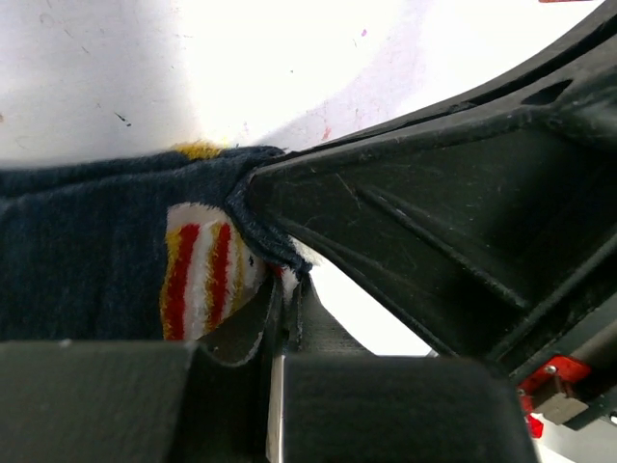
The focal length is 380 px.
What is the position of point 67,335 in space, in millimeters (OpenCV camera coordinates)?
(-57, 24, 89)

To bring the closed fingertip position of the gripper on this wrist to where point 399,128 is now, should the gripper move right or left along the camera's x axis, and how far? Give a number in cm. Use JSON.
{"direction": "right", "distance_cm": 3.0}

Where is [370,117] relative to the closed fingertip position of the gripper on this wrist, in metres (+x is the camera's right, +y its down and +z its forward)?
(0.034, -0.069, 0.016)

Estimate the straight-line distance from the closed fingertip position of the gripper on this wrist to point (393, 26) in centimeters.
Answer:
11.3

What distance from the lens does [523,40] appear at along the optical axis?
0.866ft

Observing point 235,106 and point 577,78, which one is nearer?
point 577,78

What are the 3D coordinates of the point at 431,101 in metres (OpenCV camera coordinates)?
(0.066, -0.070, 0.200)

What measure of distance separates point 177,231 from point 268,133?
47 millimetres

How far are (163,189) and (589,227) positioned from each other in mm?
95

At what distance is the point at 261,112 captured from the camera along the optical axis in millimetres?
123

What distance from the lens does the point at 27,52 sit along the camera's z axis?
0.248ft

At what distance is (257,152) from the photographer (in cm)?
12.4

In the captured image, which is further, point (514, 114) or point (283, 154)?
point (283, 154)

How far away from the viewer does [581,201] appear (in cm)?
7.3

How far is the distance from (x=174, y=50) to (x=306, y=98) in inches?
2.02

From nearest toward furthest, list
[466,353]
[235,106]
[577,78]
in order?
[577,78]
[466,353]
[235,106]

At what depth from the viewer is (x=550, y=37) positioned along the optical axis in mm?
302

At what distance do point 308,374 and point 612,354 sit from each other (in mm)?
82

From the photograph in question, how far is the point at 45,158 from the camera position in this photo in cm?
8.4

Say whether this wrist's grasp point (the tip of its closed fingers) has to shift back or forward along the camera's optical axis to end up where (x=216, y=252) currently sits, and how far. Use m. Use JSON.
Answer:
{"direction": "back", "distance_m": 0.035}

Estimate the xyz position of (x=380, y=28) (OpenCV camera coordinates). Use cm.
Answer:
(2.9, -8.3, 15.0)

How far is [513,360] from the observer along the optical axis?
0.083m

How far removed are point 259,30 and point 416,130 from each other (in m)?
0.060

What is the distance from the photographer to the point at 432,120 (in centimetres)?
9.4

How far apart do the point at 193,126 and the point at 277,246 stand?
0.045 m

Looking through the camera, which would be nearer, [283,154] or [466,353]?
[466,353]

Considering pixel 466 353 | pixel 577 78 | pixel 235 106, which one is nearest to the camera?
pixel 577 78
